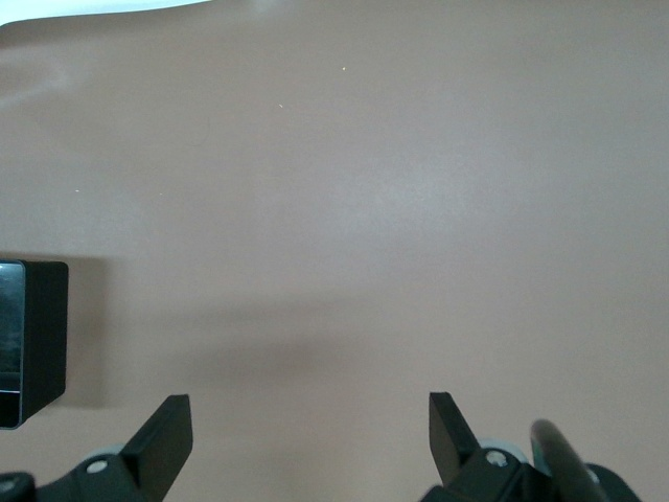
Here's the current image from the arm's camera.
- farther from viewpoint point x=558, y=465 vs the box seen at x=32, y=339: The box seen at x=32, y=339.
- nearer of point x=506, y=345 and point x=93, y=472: Point x=93, y=472.
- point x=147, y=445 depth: 115 millimeters.
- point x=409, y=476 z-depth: 652 millimeters.
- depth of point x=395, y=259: 644 millimeters.
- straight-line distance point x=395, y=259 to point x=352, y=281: 77 millimeters.
